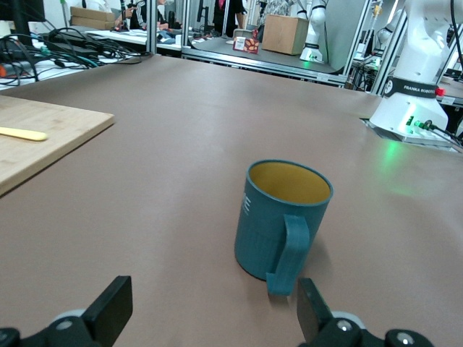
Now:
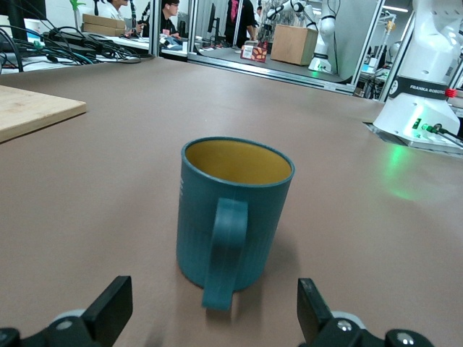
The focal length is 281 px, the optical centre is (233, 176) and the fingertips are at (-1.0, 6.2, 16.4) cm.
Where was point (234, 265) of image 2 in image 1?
[297, 264]
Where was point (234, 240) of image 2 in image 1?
[301, 247]
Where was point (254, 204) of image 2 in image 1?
[308, 218]
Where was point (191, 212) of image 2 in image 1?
[257, 224]
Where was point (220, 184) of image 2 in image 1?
[285, 205]
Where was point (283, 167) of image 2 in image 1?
[323, 186]
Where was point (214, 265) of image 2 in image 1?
[283, 264]
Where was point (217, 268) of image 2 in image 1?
[285, 266]
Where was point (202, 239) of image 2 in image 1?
[266, 243]
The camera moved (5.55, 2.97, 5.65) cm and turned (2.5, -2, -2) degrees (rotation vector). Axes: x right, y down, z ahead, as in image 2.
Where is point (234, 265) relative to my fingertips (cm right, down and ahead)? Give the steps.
Match in image 1: (297, 264)
Lens distortion: small
Without the rotation = (297, 264) rotated by (-2.5, 2, 2) degrees = (305, 281)
Disparity in x = 305 - 234 = 71 px
Pixels from centre = 305 - 233 = 72 px
Depth = (focal length × move right - pixels from centre × move ahead) / disparity = (281 × 5.55 - 72 × 5.65) / 71 = (1559.55 - 406.8) / 71 = 1152.75 / 71 = 16.2 cm
Right of the camera = (x - centre x) × depth / focal length = (234 - 233) × 16.2 / 281 = 0.1 cm
Down from the camera = (y - centre y) × depth / focal length = (265 - 176) × 16.2 / 281 = 5.1 cm
From the fingertips = (right, down, depth) - fingertips = (0.1, 5.1, 16.2) - (-1.0, 6.2, 16.4) = (1.1, -1.1, -0.2) cm
Would closing now pinch that exact spot? maybe
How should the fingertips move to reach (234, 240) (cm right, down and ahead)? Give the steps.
Match in image 1: (301, 247)
Lens distortion: small
Without the rotation = (301, 247) rotated by (-2.5, 2, 2) degrees = (310, 263)
Disparity in x = 310 - 234 = 76 px
Pixels from centre = 310 - 233 = 77 px
Depth = (focal length × move right - pixels from centre × move ahead) / disparity = (281 × 5.55 - 77 × 5.65) / 76 = (1559.55 - 435.05) / 76 = 1124.5 / 76 = 14.8 cm
Right of the camera = (x - centre x) × depth / focal length = (234 - 233) × 14.8 / 281 = 0.1 cm
Down from the camera = (y - centre y) × depth / focal length = (240 - 176) × 14.8 / 281 = 3.4 cm
From the fingertips = (right, down, depth) - fingertips = (0.1, 3.4, 14.8) - (-1.0, 6.2, 16.4) = (1.1, -2.8, -1.6) cm
Would closing now pinch that exact spot? no
